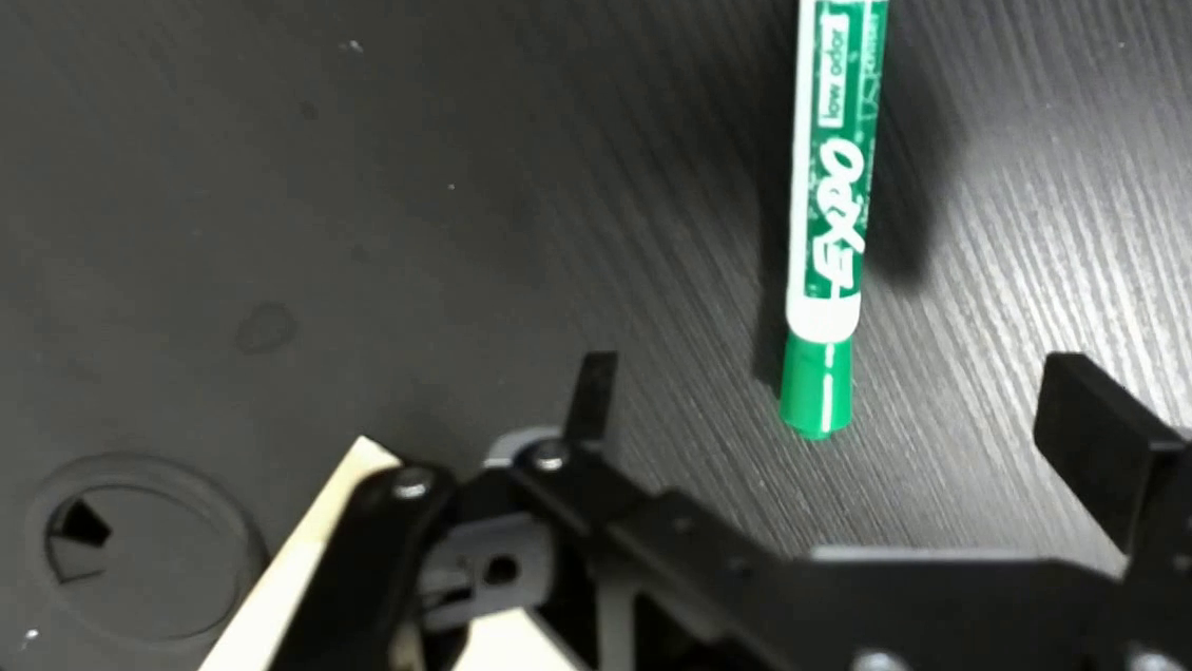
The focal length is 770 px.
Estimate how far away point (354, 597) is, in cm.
8.7
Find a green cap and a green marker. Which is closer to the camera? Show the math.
Green cap: pixel (819, 386), depth ≈ 17.8 cm
Green marker: pixel (839, 154), depth ≈ 15.8 cm
Compare the depths: 15.8 < 17.8
Closer to the camera: green marker
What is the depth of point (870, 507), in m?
0.21
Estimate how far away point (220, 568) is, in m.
0.22
